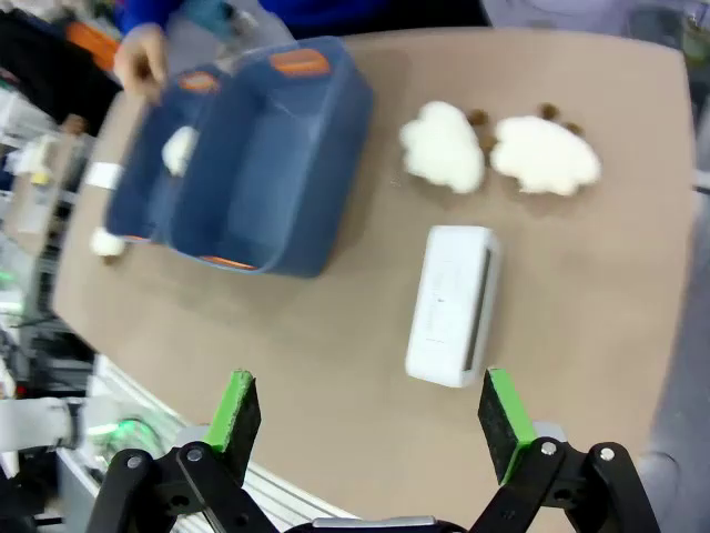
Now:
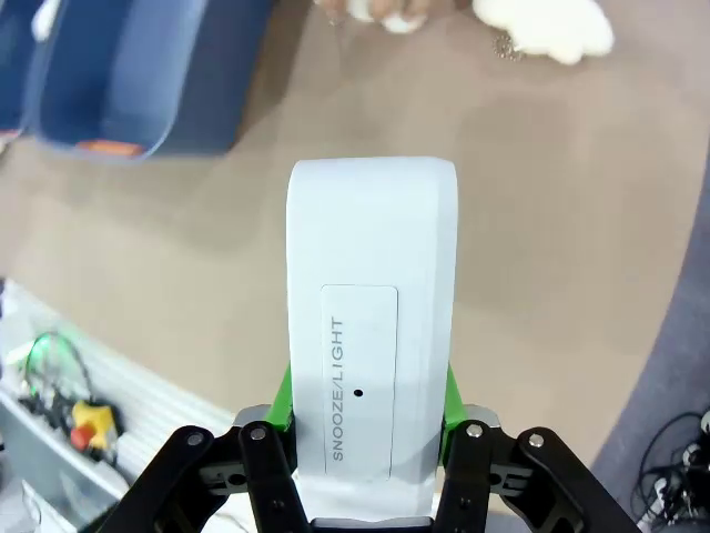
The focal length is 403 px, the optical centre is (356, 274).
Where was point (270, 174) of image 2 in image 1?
[351, 294]
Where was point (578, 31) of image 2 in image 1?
[569, 170]
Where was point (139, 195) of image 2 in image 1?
[245, 304]
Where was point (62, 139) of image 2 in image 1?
[187, 251]
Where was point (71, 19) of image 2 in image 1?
[197, 157]
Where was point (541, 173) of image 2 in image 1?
[551, 284]
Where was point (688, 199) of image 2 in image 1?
[675, 286]
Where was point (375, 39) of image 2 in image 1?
[427, 192]
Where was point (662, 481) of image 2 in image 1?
out of view
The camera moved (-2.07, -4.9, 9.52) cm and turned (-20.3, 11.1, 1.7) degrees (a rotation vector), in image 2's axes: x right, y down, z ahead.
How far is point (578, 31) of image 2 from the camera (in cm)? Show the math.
In image 1: (569, 170)
Lens distortion: too large to triangulate
Estimated depth ≈ 20.7 cm
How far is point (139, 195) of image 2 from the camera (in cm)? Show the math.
In image 1: (245, 304)
Lens distortion: too large to triangulate
Estimated depth ≈ 36.1 cm
